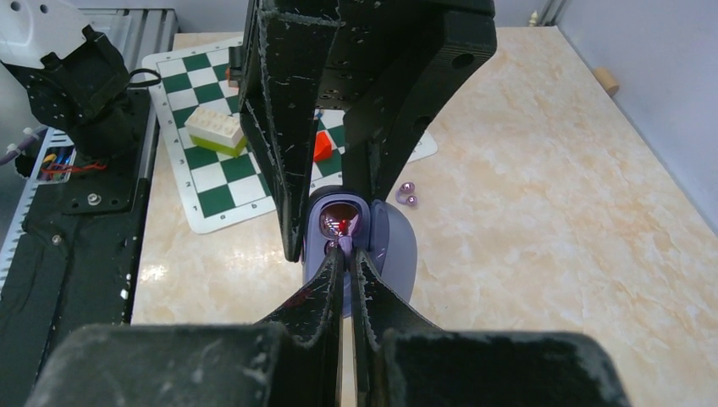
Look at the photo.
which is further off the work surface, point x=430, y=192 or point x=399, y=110 Point x=399, y=110.
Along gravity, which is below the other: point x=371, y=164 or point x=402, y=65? Point x=371, y=164.
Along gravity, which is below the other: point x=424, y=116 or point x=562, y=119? Point x=562, y=119.
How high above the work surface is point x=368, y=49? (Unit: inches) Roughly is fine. Approximately 12 inches.
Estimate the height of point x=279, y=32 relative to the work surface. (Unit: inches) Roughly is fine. Approximately 12 inches.
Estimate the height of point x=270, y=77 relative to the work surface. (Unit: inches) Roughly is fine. Approximately 12 inches.
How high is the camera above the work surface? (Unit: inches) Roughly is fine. Approximately 15 inches.
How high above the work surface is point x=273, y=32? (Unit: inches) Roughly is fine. Approximately 12 inches.
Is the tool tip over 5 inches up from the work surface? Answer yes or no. Yes.
